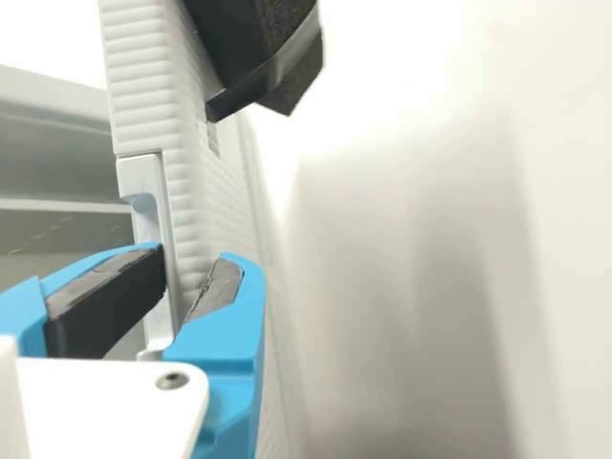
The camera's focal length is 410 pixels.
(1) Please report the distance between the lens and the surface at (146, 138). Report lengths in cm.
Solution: 14.2
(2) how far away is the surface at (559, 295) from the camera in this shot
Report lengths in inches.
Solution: 10.9
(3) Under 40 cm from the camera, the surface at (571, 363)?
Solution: yes
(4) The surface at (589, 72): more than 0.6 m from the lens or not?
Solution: no
